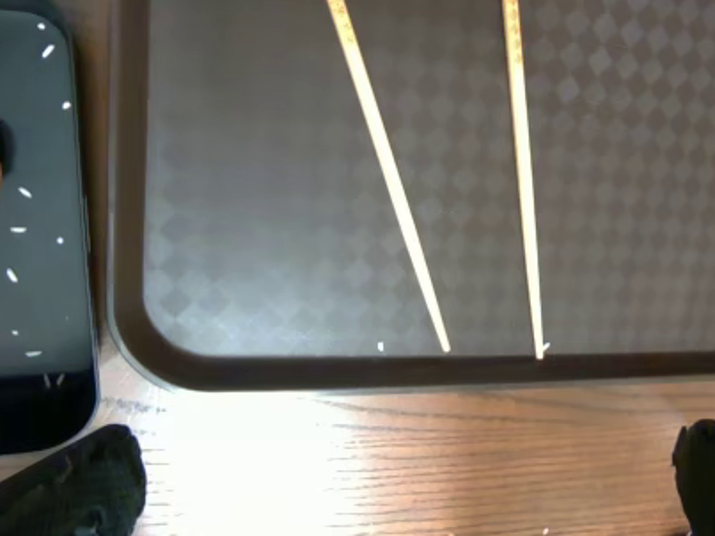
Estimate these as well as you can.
Question: What's the z-distance of pixel (320, 165) from the camera? A rough figure will do. Tell me briefly.
Answer: About 283 mm.

Question: What's the z-distance of pixel (534, 13) from the camera? A rough figure will do. Tell me briefly.
Answer: About 288 mm.

Question: What's the z-distance of pixel (352, 183) from the camera? A rough figure will do. Tell me briefly.
Answer: About 289 mm.

Question: What's the z-distance of pixel (444, 199) from the camera? A rough figure will do. Tell me briefly.
Answer: About 302 mm.

Question: What's the z-distance of pixel (187, 112) from the camera? A rough figure will do. Tell me briefly.
Answer: About 264 mm.

Question: What's the z-distance of pixel (165, 316) from the camera? A rough figure will do. Tell me briefly.
Answer: About 286 mm.

Question: From where this photo was taken, how far away is pixel (233, 441)? A rough figure will do. Tell me briefly.
Answer: 310 mm from the camera.

